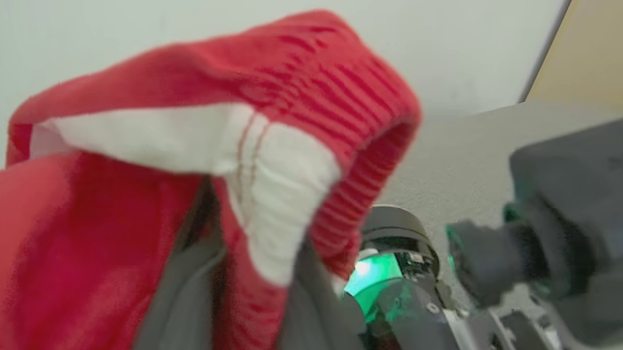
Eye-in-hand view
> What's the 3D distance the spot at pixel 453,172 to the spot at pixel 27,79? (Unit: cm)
Roughly 65.0 cm
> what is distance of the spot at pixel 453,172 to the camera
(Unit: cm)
Roughly 72.9 cm
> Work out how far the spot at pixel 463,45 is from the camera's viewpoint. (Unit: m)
Roughly 1.308 m
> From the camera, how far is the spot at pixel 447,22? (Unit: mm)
Roughly 1187 mm
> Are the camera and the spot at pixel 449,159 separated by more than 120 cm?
No
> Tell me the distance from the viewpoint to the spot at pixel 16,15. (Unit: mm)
Roughly 482 mm
